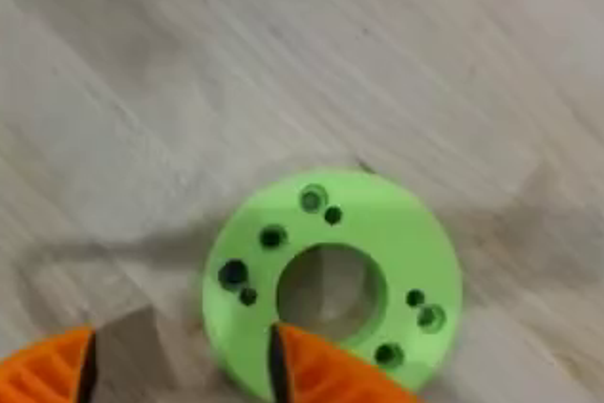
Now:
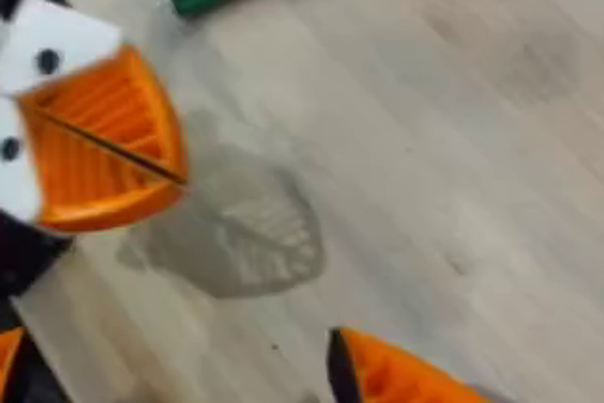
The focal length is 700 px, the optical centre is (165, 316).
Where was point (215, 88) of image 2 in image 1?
out of view
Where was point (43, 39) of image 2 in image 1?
out of view
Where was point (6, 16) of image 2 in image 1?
out of view
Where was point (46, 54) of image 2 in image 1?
out of view
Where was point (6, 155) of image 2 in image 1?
out of view
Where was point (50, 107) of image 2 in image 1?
out of view
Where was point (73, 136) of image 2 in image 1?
out of view
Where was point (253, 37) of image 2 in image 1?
out of view
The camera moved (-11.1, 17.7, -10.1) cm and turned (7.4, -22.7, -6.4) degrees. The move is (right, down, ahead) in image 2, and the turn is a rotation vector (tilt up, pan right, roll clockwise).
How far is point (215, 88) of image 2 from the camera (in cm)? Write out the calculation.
Same point in image 1: out of view, so can't triangulate
Depth ≈ 44.4 cm
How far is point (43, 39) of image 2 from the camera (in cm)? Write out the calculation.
Same point in image 1: out of view, so can't triangulate
Depth ≈ 27.6 cm
